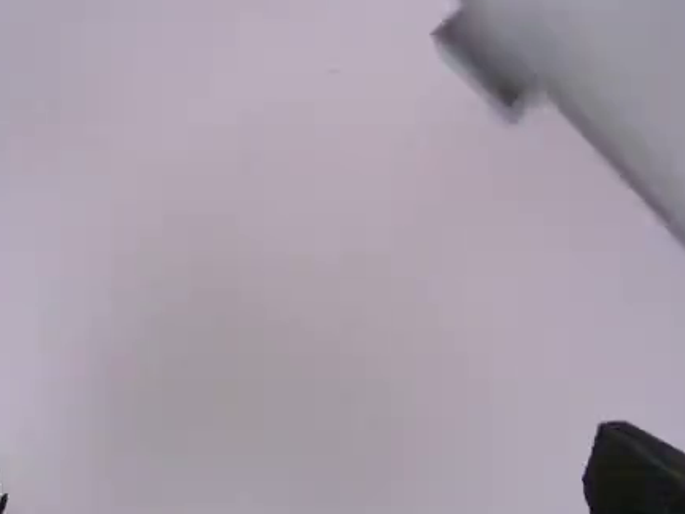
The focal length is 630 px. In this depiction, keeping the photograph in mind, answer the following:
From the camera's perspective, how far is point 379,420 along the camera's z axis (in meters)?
0.296

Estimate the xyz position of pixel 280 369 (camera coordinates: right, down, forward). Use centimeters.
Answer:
(-2.8, 5.1, 28.5)

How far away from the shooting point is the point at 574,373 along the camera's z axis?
0.332 metres

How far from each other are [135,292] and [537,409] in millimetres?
205

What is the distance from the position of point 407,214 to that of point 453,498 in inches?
5.41

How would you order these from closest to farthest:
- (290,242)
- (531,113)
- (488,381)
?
(290,242) < (488,381) < (531,113)

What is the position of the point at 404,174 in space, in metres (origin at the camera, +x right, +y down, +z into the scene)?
(0.031, -0.042, 0.316)

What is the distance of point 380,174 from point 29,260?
0.551 ft

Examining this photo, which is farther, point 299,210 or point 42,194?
point 299,210

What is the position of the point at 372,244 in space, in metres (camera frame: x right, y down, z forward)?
(0.014, -0.006, 0.306)

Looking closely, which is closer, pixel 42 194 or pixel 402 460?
pixel 42 194

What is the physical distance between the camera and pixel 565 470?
1.061 ft

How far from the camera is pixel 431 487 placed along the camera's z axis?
30.0cm

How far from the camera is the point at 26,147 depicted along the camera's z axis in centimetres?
26.1

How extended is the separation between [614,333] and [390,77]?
180mm

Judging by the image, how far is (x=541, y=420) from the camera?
1.059 feet

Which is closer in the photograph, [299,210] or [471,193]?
[299,210]

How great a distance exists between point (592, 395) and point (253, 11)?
26.0cm

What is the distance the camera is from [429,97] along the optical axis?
327 mm

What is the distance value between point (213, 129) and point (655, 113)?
23.1 cm

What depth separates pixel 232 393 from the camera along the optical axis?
10.89 inches

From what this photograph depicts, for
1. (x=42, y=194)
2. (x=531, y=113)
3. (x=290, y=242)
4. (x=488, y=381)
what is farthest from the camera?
(x=531, y=113)

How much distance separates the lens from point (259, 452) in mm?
277
